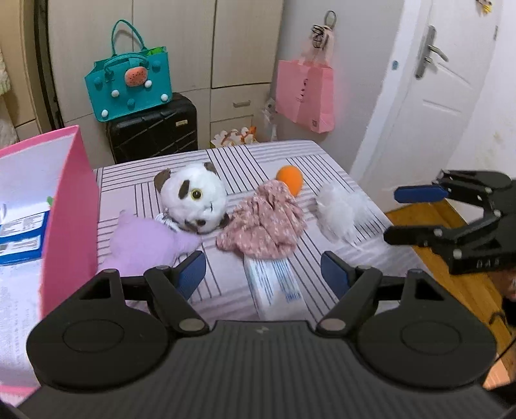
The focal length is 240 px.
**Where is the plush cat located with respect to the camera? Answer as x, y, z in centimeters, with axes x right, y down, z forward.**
(-6.6, -0.2, 23.2)

